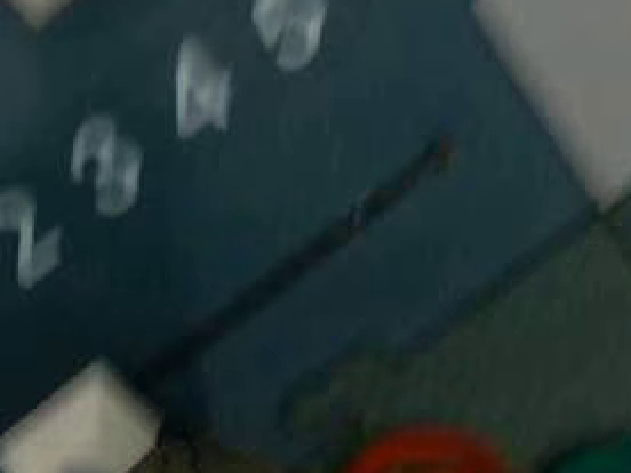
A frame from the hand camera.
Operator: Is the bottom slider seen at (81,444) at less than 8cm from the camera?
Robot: no
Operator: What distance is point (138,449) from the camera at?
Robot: around 14.2cm
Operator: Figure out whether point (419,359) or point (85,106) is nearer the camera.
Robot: point (85,106)
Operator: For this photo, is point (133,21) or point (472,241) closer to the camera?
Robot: point (133,21)
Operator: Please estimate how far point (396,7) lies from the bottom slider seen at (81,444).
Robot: around 7.4cm
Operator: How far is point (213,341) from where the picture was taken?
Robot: around 14.1cm
